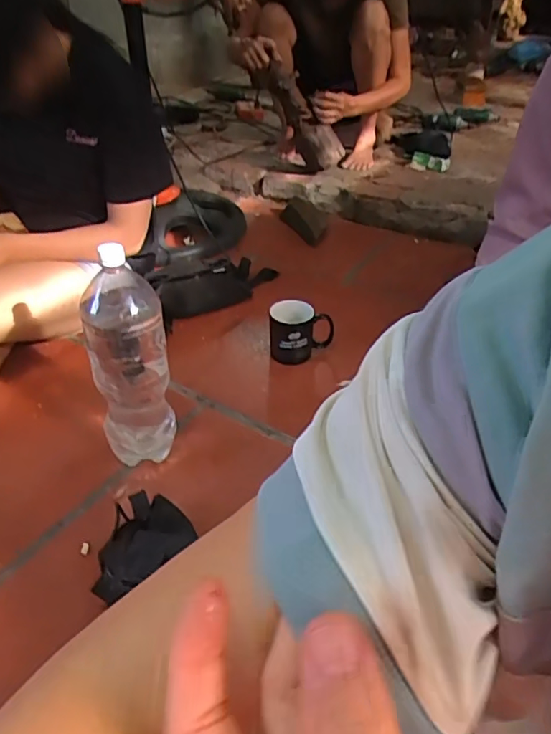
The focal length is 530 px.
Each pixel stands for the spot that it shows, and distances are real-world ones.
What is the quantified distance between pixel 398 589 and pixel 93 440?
750mm

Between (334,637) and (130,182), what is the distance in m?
1.010

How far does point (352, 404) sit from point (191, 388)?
2.511 feet

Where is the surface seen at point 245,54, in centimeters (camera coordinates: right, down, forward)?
(-8.0, -82.0, 139.2)

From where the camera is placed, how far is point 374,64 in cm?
157.9

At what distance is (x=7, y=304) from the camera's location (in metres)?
0.856

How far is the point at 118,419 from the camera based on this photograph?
0.756 metres

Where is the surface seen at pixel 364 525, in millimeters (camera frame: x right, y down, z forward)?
(27, 48, 162)

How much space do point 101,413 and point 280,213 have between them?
34.66 inches

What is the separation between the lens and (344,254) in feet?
4.331

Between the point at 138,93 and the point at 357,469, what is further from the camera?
the point at 138,93

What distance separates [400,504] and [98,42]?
3.176ft

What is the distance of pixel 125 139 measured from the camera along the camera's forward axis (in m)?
0.934

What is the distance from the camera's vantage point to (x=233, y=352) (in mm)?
1020

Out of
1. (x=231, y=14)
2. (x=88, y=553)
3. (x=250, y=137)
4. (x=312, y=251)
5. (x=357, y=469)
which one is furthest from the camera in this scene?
(x=231, y=14)

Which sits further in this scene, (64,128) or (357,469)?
(64,128)

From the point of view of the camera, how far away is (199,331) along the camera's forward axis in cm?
105.5

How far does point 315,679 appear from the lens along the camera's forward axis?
13.6 centimetres

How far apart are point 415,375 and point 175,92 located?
2.322 meters

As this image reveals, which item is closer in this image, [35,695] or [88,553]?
[35,695]

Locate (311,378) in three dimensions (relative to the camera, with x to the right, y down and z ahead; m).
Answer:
(0.065, 0.020, 0.973)

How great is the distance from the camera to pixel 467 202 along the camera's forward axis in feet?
4.458

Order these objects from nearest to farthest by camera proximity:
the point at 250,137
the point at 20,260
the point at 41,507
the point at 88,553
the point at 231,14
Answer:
the point at 88,553 → the point at 41,507 → the point at 20,260 → the point at 250,137 → the point at 231,14
